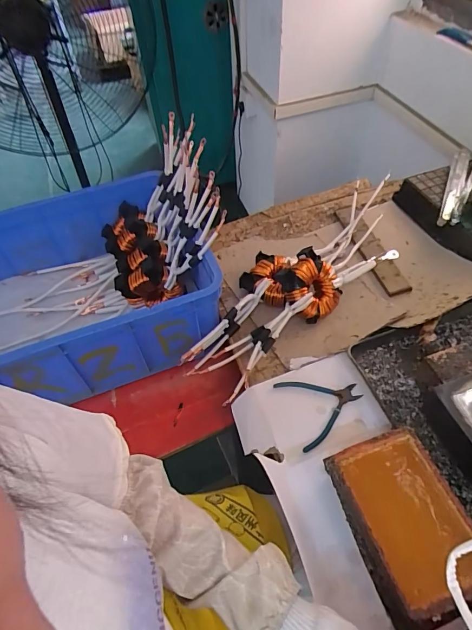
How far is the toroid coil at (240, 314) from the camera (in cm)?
82.2
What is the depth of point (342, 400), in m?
0.667
